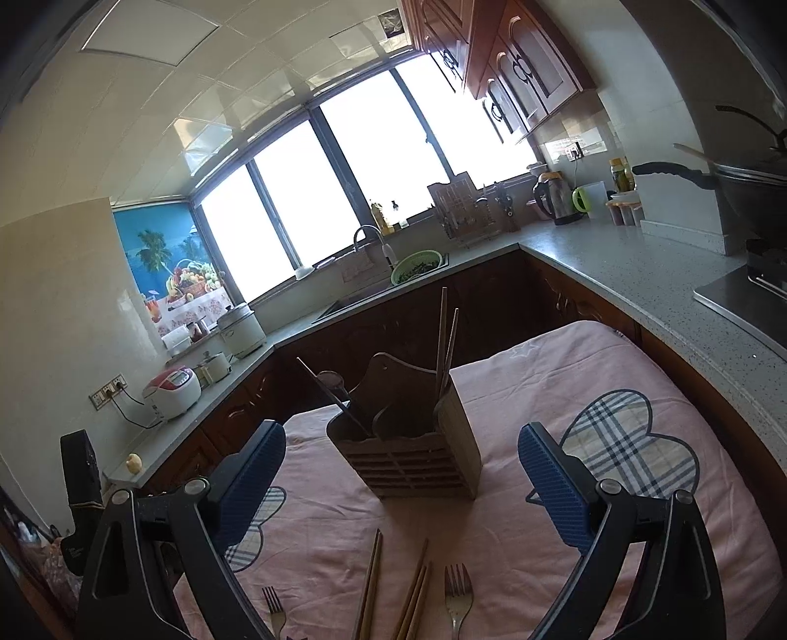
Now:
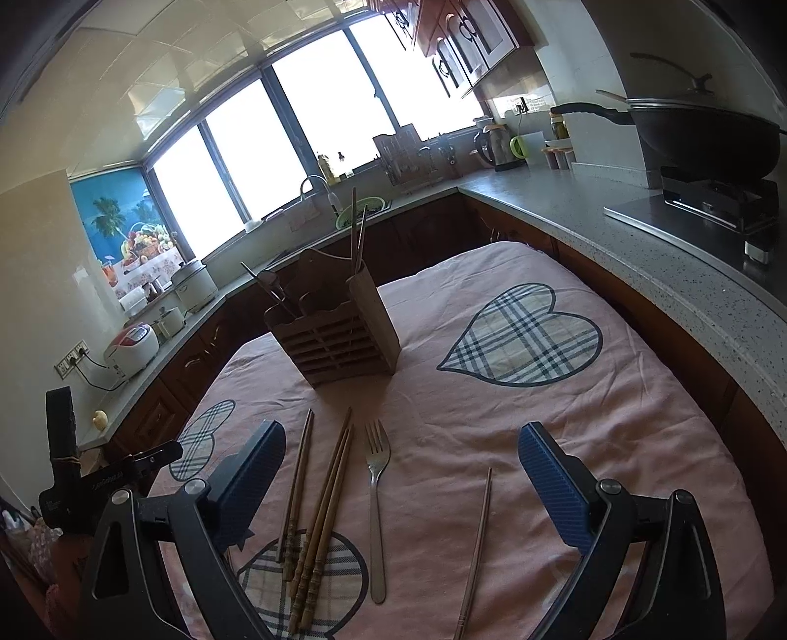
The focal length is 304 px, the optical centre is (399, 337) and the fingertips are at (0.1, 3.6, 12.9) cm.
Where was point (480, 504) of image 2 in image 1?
out of view
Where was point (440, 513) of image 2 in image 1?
out of view
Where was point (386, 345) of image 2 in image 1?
[470, 470]
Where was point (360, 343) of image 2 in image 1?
[443, 471]
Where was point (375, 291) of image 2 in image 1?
[461, 411]
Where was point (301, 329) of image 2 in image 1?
[373, 450]
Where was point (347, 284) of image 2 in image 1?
[435, 414]
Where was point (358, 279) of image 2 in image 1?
[446, 405]
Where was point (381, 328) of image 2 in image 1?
[465, 452]
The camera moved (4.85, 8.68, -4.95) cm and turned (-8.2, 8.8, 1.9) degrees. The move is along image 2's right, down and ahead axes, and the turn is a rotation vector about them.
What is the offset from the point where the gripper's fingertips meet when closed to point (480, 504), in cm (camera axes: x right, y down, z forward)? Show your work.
In image 1: out of view, so can't triangulate
Depth ~ 19.0 cm
Right of the camera ~ 5.8 cm
Down from the camera ~ 12.1 cm
From the fingertips = (right, down, depth) - fingertips = (5.8, 12.1, 19.0) - (0.1, 3.6, 12.9) = (5.7, 8.5, 6.1) cm
If I closed now, would that point be between the fingertips? no
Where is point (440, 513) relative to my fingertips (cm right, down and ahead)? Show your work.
In image 1: out of view, so can't triangulate
Depth ~ 19.8 cm
Right of the camera ~ 3.1 cm
Down from the camera ~ 13.2 cm
From the fingertips = (right, down, depth) - fingertips = (3.1, 13.2, 19.8) - (0.1, 3.6, 12.9) = (3.0, 9.6, 6.9) cm
If I closed now, would that point be between the fingertips? no
